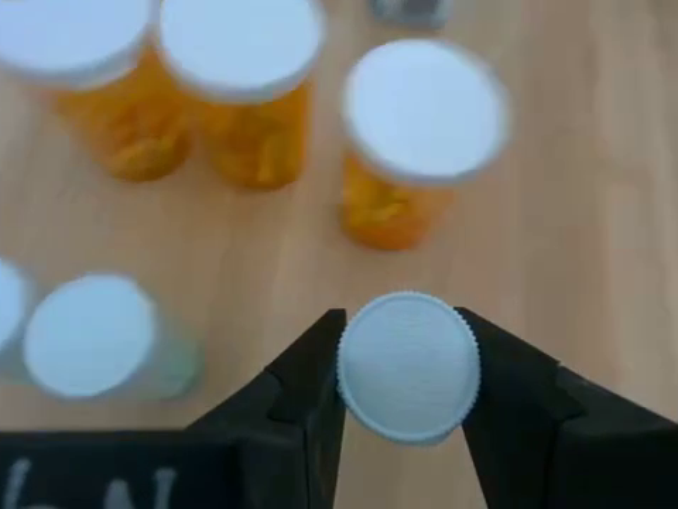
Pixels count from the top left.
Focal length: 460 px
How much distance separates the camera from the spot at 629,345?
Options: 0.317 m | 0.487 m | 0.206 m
0.206 m

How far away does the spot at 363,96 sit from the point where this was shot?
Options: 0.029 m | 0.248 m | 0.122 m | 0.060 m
0.122 m

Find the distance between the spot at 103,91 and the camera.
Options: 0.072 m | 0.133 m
0.133 m

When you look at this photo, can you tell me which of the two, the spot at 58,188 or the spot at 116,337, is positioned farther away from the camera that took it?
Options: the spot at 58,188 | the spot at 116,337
the spot at 58,188

